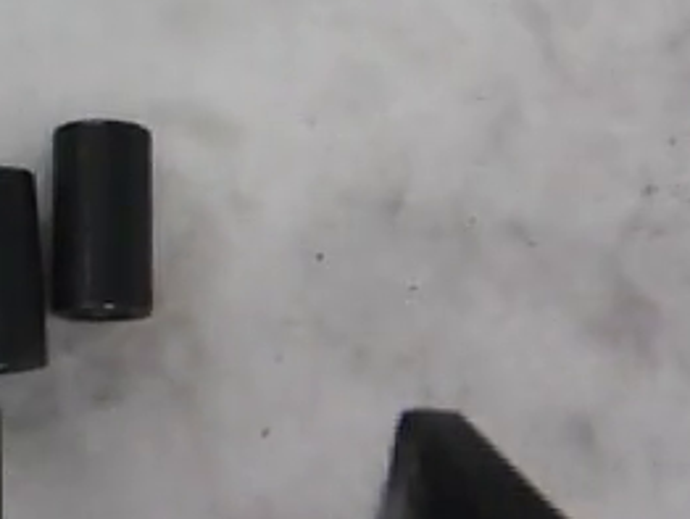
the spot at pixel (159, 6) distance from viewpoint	24.9 cm
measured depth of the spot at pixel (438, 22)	27.8 cm
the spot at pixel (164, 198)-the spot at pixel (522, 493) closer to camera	The spot at pixel (522, 493)
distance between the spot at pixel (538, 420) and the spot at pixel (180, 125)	9.3 cm
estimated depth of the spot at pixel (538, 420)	27.1 cm
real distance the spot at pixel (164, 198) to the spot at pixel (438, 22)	7.5 cm
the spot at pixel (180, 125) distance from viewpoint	24.7 cm
